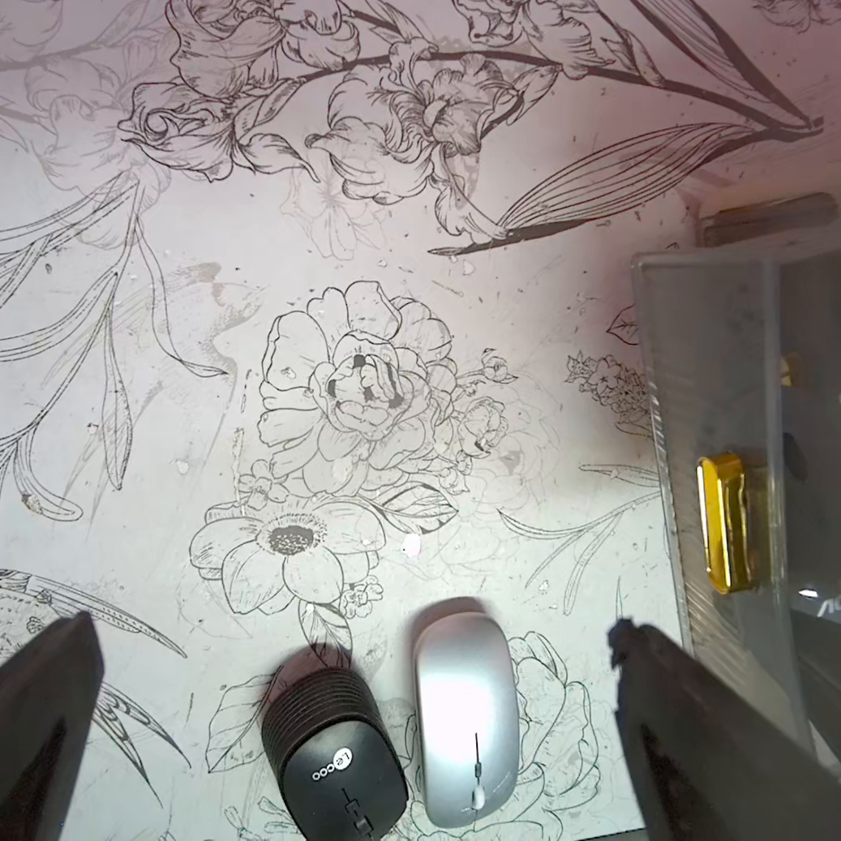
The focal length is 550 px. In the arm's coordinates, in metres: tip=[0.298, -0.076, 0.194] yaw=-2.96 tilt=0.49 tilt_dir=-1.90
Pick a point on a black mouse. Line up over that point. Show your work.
Black mouse: pixel (331, 754)
Where the gripper would land: (264, 436)
Error right in the picture ≈ 0.028 m
Error up in the picture ≈ -0.139 m
Picture right, in the arm's axes = (cos(yaw), sin(yaw)) = (cos(-2.96), sin(-2.96)) = (-0.984, -0.181)
Picture up, in the arm's axes = (-sin(yaw), cos(yaw)) = (0.181, -0.984)
Move = error right · picture right + error up · picture up = 0.028 · (-0.984, -0.181) + (-0.139) · (0.181, -0.984) = (-0.053, 0.132) m
New position = tip + move = (0.298, -0.076) + (-0.053, 0.132) = (0.245, 0.056) m
Length of the move = √((-0.053)² + 0.132²) = 0.142 m
Already lined up (within 0.02 m)? 0.142 ≥ 0.02, so no
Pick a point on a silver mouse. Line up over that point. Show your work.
Silver mouse: pixel (466, 693)
Where the gripper would land: (264, 436)
Error right in the picture ≈ 0.101 m
Error up in the picture ≈ -0.128 m
Picture right, in the arm's axes = (cos(yaw), sin(yaw)) = (cos(-2.96), sin(-2.96)) = (-0.984, -0.181)
Picture up, in the arm's axes = (-sin(yaw), cos(yaw)) = (0.181, -0.984)
Move = error right · picture right + error up · picture up = 0.101 · (-0.984, -0.181) + (-0.128) · (0.181, -0.984) = (-0.123, 0.108) m
New position = tip + move = (0.298, -0.076) + (-0.123, 0.108) = (0.175, 0.032) m
Length of the move = √((-0.123)² + 0.108²) = 0.164 m
Already lined up (within 0.02 m)? 0.164 ≥ 0.02, so no
